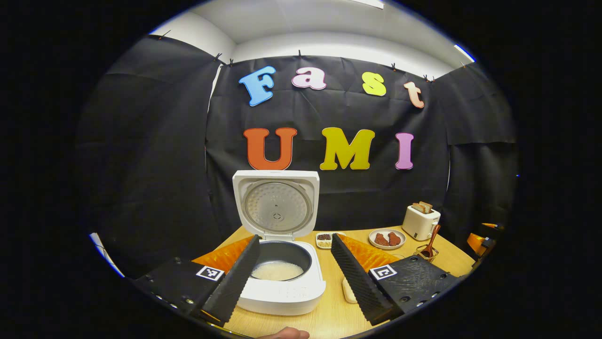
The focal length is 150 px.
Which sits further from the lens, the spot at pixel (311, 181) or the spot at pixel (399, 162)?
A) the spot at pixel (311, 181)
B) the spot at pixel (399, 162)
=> B
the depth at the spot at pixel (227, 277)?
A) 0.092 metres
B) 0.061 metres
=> B
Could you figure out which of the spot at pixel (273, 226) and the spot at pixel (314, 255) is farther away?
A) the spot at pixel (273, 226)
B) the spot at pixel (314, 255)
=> A
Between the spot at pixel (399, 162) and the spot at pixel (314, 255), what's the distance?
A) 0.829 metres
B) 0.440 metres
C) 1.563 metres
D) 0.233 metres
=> A
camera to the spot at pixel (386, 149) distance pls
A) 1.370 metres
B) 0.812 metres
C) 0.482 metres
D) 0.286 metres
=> B
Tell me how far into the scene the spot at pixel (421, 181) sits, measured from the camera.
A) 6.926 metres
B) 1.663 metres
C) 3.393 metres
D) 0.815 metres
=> D
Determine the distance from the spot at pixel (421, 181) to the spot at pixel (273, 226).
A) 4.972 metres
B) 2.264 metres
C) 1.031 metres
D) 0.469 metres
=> C
